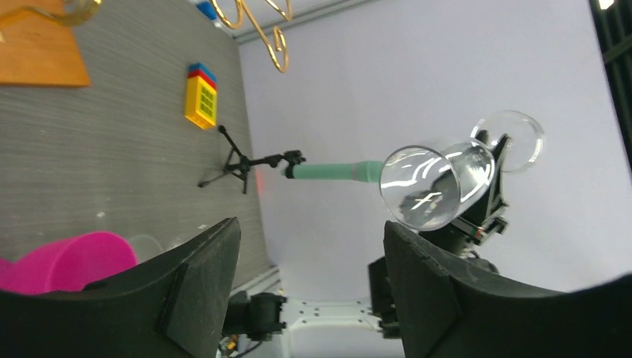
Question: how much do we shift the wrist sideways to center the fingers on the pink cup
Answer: left by 9.1 inches

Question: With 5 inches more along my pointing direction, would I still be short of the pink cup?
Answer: nope

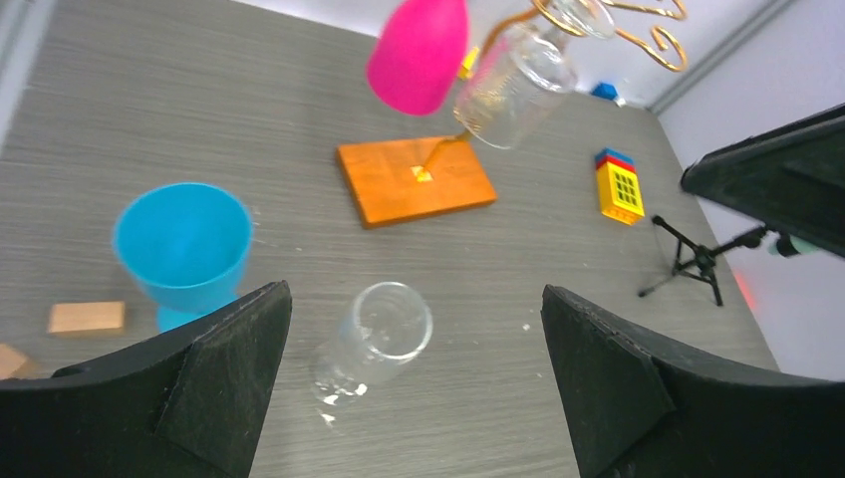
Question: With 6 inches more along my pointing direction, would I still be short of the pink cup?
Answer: yep

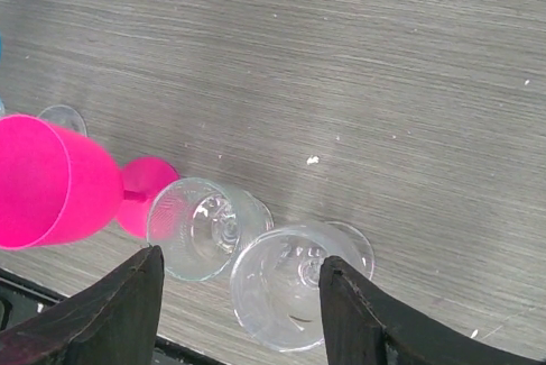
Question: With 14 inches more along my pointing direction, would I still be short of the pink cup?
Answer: nope

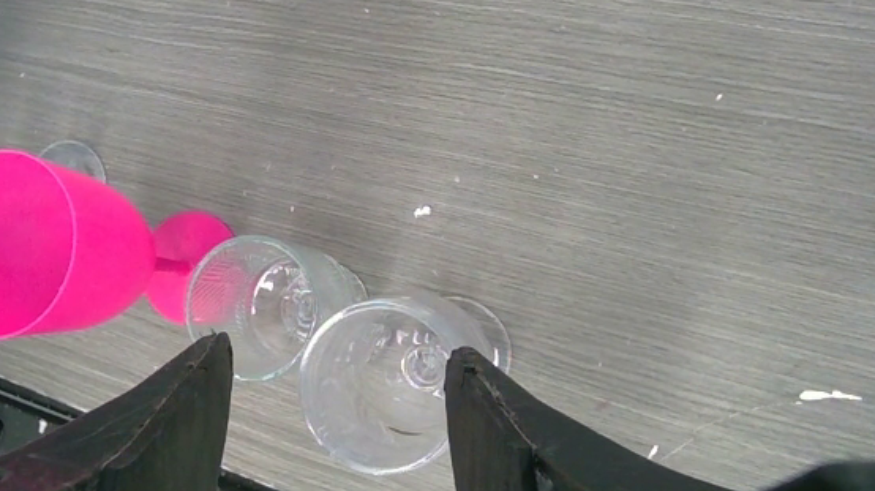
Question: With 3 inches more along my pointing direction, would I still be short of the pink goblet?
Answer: yep

